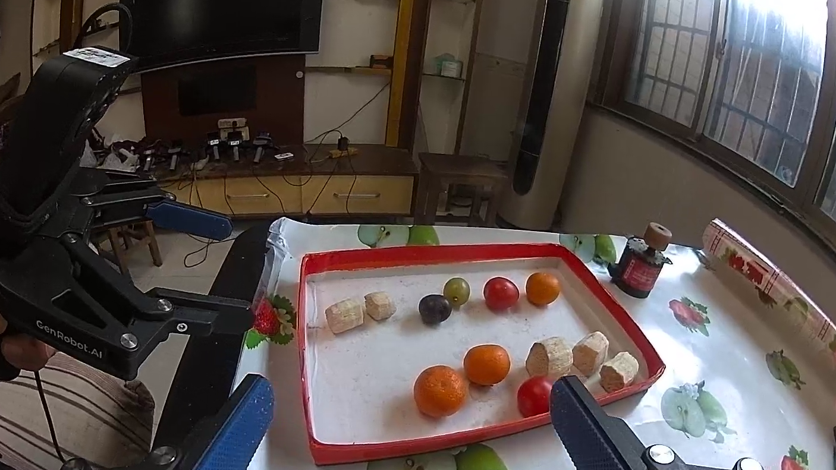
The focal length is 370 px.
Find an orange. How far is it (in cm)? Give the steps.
Location: (487, 361)
Opposite edges: (463, 365), (510, 365)
Apparent size = 510 − 463 = 47 px
Physical size ≈ 3.5 cm
Depth = focal length × physical size / apparent size = 370 × 3.5 / 47 = 27.6 cm
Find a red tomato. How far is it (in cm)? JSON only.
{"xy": [534, 391], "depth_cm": 24.2}
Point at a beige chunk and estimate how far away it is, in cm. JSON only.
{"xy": [550, 356], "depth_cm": 26.2}
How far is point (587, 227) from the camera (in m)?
1.98
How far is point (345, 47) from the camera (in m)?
1.74
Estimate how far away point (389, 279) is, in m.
0.37
